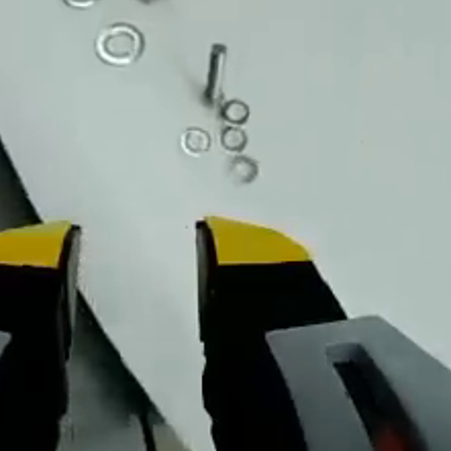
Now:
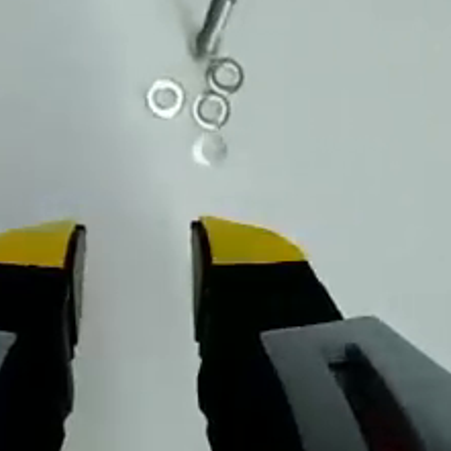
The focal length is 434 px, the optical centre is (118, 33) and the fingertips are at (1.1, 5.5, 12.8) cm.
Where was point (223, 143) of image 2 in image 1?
[247, 162]
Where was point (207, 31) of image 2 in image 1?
[211, 84]
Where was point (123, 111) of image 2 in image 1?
[164, 159]
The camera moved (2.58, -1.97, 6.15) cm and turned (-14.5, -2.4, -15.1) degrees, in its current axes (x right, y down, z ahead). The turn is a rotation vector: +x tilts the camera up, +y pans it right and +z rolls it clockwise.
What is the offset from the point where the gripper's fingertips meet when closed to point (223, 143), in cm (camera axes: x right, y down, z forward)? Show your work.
Same point in image 1: (247, 162)
Lens distortion: too large to triangulate
Depth: about 20.8 cm
Right of the camera: about 5.2 cm
Down from the camera: about 5.5 cm
Offset = (right, down, depth) - fingertips = (5.2, 5.5, 20.8) - (1.1, 5.5, 12.8) = (4.1, 0.0, 8.0) cm
If I closed now, would that point be between the fingertips? no
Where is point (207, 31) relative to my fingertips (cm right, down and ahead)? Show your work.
Same point in image 1: (211, 84)
Lens distortion: small
Without the rotation = (211, 84) rotated by (14.5, 2.4, 15.1) degrees = (227, 0)
Shift in y = 0 - 31 = -31 px
Pixels from centre = 0 - 33 = -33 px
Depth = (focal length * move down - pixels from centre * move ahead) / shift = (434 * (-1.97) - (-33) * 6.15) / (-31) = (-854.98 - (-202.95)) / (-31) = -652.03 / (-31) = 21.0 cm
Right of the camera = (x - centre x) * depth / focal length = (207 - 118) * 21.0 / 434 = 4.3 cm
Down from the camera = (y - centre y) * depth / focal length = (31 - 33) * 21.0 / 434 = -0.1 cm
Offset = (right, down, depth) - fingertips = (4.3, -0.1, 21.0) - (1.1, 5.5, 12.8) = (3.2, -5.6, 8.2) cm
If I closed now, would that point be between the fingertips? no
